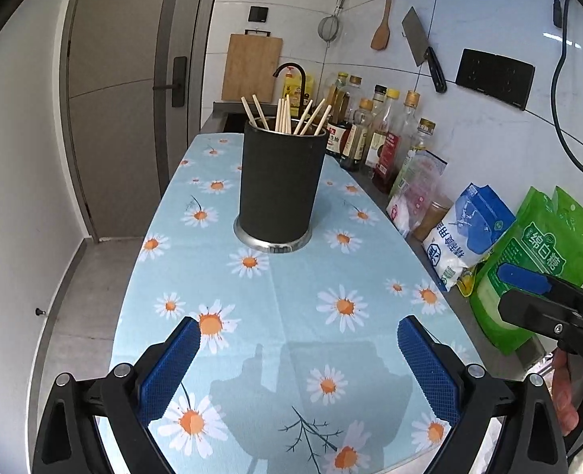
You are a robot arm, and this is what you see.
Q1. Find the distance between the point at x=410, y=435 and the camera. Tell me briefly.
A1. The point at x=410, y=435 has a depth from the camera of 6.2 in.

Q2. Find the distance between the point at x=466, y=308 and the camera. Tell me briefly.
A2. The point at x=466, y=308 has a depth from the camera of 11.8 in.

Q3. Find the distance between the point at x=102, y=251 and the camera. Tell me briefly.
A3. The point at x=102, y=251 has a depth from the camera of 54.5 in.

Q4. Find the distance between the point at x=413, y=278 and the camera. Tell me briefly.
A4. The point at x=413, y=278 has a depth from the camera of 13.2 in.

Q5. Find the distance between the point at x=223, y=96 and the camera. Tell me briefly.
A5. The point at x=223, y=96 has a depth from the camera of 42.0 in.

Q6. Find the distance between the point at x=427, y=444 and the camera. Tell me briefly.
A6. The point at x=427, y=444 has a depth from the camera of 5.8 in.

